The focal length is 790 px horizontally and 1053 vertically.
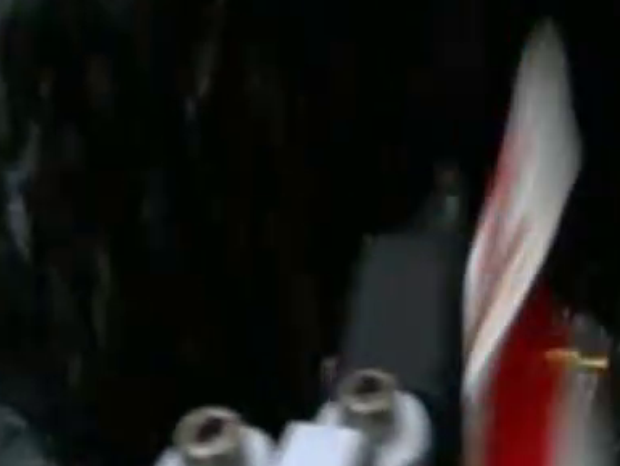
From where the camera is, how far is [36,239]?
0.199m

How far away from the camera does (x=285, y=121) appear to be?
258mm

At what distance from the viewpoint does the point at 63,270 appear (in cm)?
20.5

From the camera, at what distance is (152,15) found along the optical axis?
0.731 feet

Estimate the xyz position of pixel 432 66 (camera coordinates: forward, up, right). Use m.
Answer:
(0.273, 0.044, 0.044)

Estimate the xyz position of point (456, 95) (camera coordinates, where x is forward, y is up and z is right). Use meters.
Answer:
(0.277, 0.037, 0.053)

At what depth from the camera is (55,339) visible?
20.0 centimetres

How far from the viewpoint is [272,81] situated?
25.2cm

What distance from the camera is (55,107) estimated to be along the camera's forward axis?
20.4 centimetres

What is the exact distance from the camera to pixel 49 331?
198 mm

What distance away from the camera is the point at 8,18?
0.196m
